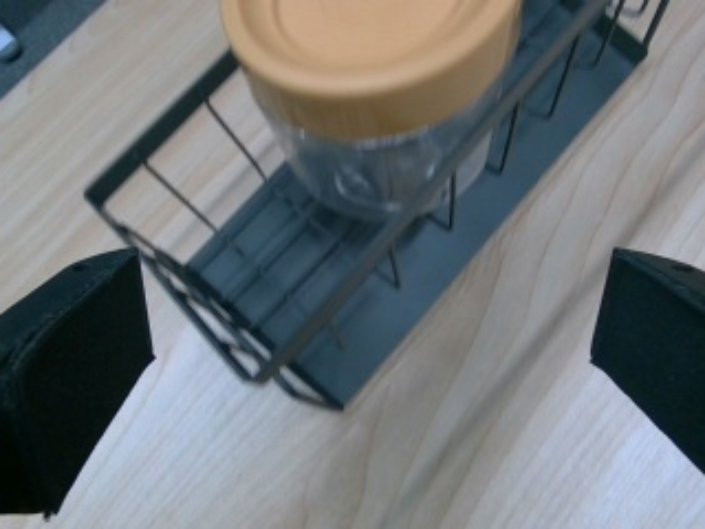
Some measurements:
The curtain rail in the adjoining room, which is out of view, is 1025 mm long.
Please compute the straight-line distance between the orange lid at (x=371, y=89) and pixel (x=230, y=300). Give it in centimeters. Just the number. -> 15
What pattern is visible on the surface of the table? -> Light wood grain
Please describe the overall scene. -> A dark wire basket with a solid strip along one side rests on a pale wooden surface. Inside it is a clear container with a tan lid. Two black gripper fingers are visible at the left and right edges of the view.
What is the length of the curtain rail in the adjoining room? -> The curtain rail is 1025 mm long.
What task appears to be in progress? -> Possibly handling a jar in a basket
